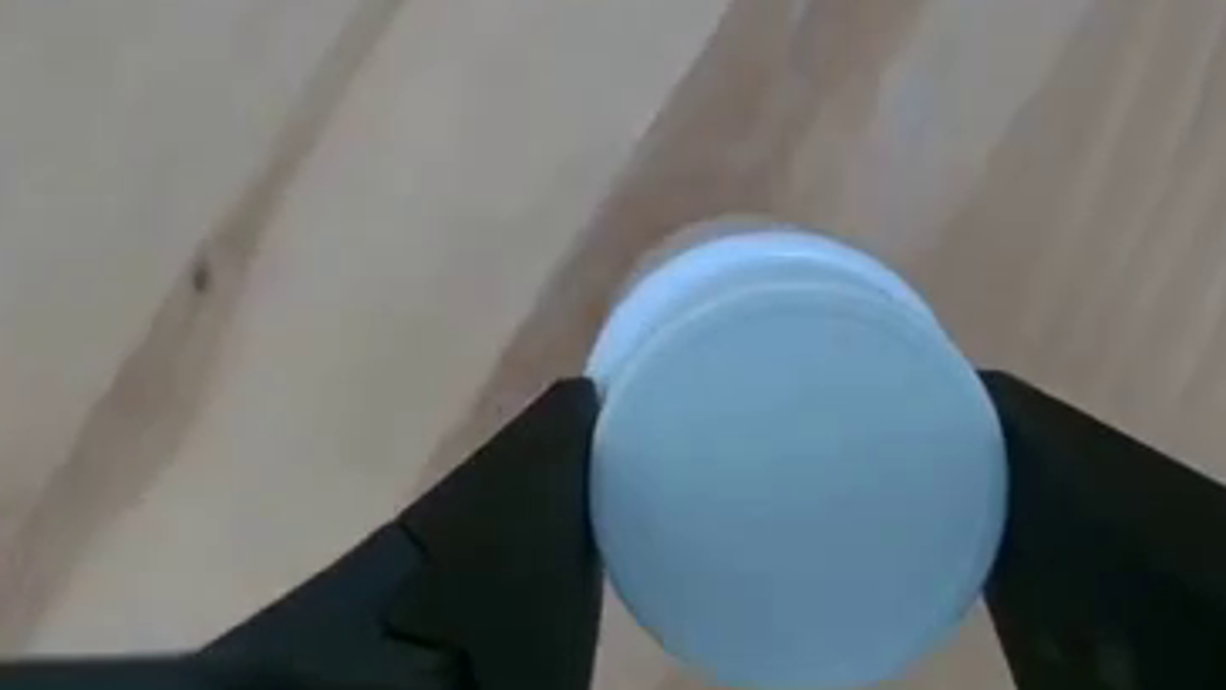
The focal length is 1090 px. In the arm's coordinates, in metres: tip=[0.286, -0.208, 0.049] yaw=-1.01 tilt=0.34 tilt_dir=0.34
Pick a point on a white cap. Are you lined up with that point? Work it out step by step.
White cap: at (793, 459)
Spot straight below the gripper: (773, 409)
Offset right in the image ≈ -0.002 m
Offset up in the image ≈ 0.000 m
Image right, in the arm's axes = (cos(yaw), sin(yaw)) = (cos(-1.01), sin(-1.01)) = (0.532, -0.847)
Image up, in the arm's axes = (-sin(yaw), cos(yaw)) = (0.847, 0.532)
Move = offset right · image right + offset up · image up = -0.002 · (0.532, -0.847) + 0.000 · (0.847, 0.532) = (-0.001, 0.002) m
New position = tip + move = (0.286, -0.208) + (-0.001, 0.002) = (0.285, -0.206) m
Length of the move = √((-0.001)² + 0.002²) = 0.002 m
Lined up (within 0.02 m)? 0.002 < 0.02, so yes
